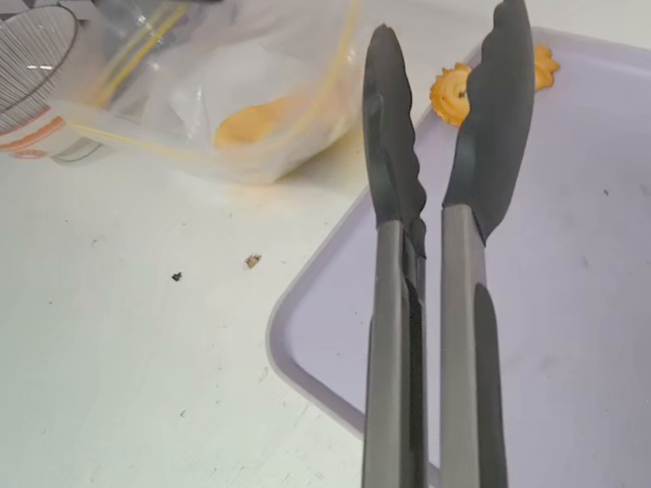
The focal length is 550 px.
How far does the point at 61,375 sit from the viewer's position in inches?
13.97

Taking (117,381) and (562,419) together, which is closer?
(562,419)

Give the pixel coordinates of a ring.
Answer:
[448, 100]

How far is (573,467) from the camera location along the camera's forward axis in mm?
224

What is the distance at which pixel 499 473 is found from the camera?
0.085 meters

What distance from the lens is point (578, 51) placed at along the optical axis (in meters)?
0.363

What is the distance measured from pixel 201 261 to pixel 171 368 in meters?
0.068

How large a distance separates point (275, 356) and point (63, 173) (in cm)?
26.9

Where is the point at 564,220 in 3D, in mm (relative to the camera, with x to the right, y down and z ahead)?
(132, -12, 289)

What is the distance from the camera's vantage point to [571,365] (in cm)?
24.7

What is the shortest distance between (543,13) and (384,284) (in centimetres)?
36.9

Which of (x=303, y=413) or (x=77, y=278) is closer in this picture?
(x=303, y=413)

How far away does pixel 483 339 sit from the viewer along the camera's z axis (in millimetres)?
98

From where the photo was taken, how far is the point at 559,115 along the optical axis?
13.10 inches

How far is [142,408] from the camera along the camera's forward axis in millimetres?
320

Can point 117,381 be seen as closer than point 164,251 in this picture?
Yes

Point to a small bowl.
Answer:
[10,86]

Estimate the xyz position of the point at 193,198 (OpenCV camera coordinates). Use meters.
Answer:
(-0.090, -0.029, 0.400)

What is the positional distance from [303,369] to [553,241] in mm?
148
